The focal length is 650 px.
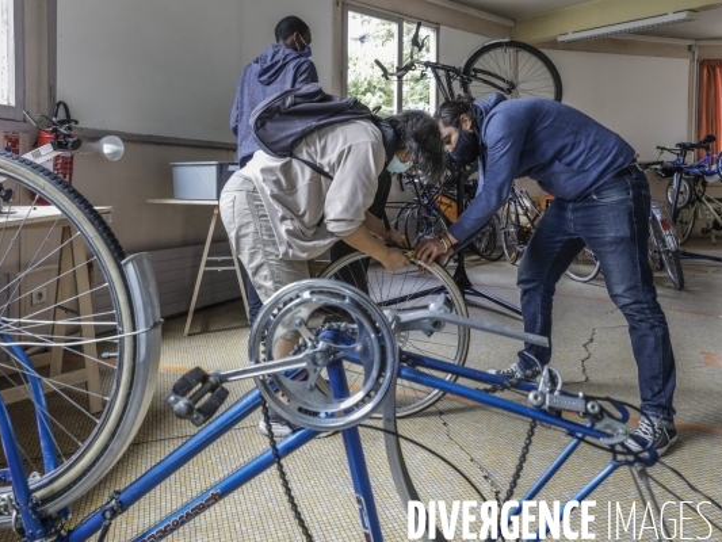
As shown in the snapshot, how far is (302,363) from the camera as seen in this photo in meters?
0.91

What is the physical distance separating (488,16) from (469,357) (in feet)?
17.0

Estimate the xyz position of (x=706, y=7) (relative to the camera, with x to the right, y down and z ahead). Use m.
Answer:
(3.17, -2.42, 5.96)

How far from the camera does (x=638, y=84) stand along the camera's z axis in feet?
26.9

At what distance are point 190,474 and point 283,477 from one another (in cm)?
85

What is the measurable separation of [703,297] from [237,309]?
9.92 feet

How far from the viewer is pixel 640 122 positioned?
325 inches

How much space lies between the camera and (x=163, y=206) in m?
3.53

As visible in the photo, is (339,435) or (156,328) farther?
(339,435)

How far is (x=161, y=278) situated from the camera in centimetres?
348

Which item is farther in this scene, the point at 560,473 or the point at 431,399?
the point at 431,399

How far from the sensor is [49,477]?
1.04 metres

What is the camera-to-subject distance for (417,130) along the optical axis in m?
1.66

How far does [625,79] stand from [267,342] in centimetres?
832

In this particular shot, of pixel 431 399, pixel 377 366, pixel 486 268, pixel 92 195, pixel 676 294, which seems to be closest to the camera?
pixel 377 366

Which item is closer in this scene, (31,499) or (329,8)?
(31,499)

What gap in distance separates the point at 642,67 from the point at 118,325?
8.66m

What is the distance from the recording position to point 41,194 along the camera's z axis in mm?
994

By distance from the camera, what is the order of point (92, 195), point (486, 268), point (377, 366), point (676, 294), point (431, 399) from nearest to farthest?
1. point (377, 366)
2. point (431, 399)
3. point (92, 195)
4. point (676, 294)
5. point (486, 268)

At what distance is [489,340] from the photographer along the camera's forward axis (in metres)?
3.06

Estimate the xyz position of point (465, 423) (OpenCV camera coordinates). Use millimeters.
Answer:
(331, 484, 2055)

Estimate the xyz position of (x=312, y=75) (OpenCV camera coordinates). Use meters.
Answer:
(-0.22, -0.90, 2.96)

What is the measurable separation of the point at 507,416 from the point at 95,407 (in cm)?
135
